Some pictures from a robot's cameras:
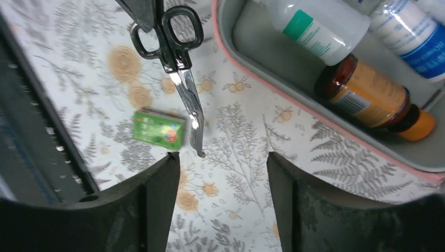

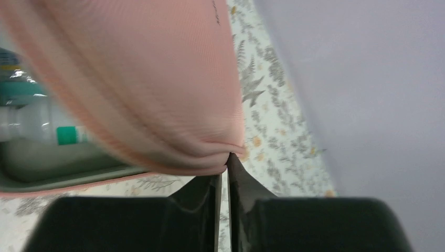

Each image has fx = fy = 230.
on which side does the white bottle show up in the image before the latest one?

right

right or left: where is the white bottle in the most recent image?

left

